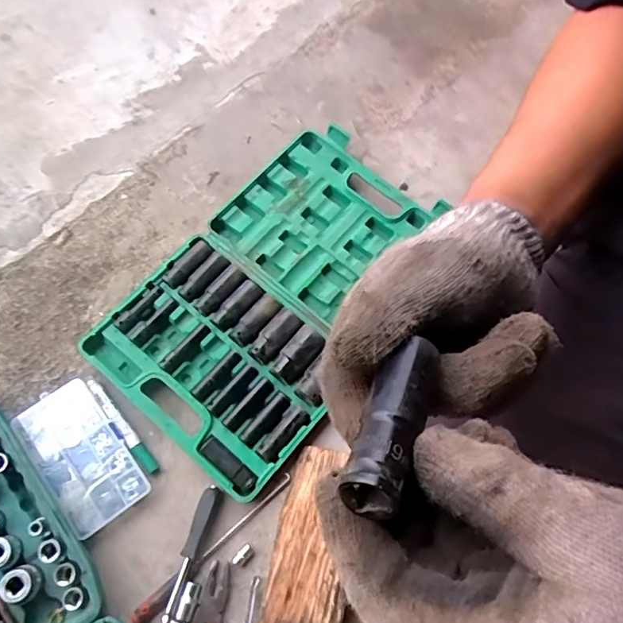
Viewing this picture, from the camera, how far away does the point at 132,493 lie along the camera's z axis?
59.0 centimetres

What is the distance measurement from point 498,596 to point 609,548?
0.117 feet

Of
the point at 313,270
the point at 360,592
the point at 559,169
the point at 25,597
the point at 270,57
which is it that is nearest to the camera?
the point at 360,592

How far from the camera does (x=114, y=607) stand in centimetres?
55.4

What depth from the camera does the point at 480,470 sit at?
16.6 cm

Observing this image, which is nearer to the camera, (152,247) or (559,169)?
(559,169)

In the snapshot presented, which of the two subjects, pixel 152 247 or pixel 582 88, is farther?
pixel 152 247

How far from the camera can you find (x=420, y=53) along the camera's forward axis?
2.910 feet

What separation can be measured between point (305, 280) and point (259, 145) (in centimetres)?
24.8

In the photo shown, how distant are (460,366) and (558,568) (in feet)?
0.290

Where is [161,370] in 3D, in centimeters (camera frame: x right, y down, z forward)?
(-19.0, 7.5, 63.1)

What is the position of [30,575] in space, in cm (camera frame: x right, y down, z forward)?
(-30.4, 28.6, 52.6)

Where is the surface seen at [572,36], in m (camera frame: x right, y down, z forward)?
(0.169, -0.178, 0.339)

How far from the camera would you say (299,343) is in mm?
637

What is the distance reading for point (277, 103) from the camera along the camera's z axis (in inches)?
32.87

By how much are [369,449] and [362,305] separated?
0.068m

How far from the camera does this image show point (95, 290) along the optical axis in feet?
2.295

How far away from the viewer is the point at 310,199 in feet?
2.423

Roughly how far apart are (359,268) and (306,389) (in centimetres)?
19.1

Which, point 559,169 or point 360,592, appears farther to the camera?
point 559,169

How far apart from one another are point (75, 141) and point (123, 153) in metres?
0.091

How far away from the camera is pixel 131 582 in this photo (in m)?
0.565

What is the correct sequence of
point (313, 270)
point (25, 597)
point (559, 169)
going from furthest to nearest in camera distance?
point (313, 270) → point (25, 597) → point (559, 169)
